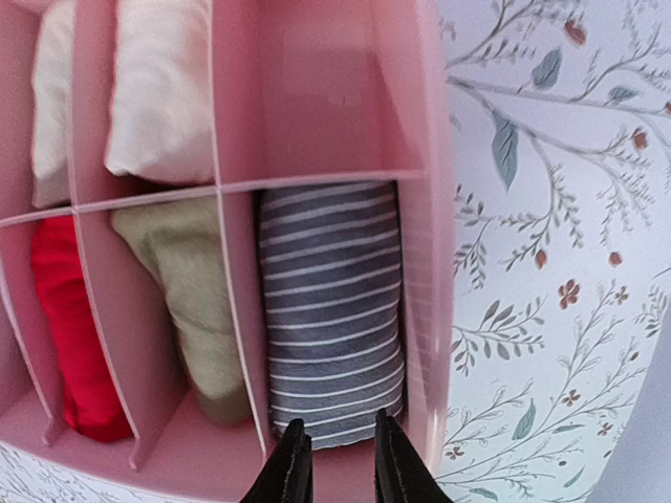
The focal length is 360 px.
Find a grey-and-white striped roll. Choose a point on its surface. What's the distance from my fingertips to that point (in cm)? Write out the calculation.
Where the fingertips would meet: at (342, 431), depth ≈ 9.3 cm
Grey-and-white striped roll: at (333, 304), depth ≈ 12.0 cm
Forward = object depth - fingertip depth = 12.0 - 9.3 = 2.7 cm
Right of the fingertips ≈ -0.3 cm
Down from the fingertips ≈ -3.4 cm
Total distance = √(forward² + right² + down²) = √(2.7² + (-0.3)² + (-3.4)²) = 4.4 cm
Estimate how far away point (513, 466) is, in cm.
20.4
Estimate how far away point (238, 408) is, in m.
0.14
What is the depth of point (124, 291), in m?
0.13
